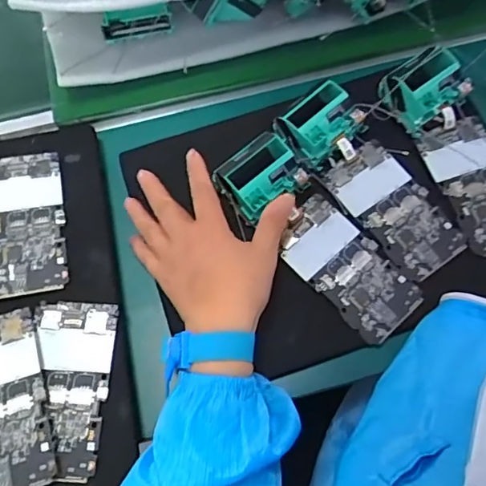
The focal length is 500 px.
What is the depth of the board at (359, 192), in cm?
44.3
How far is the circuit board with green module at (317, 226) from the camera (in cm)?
43.5
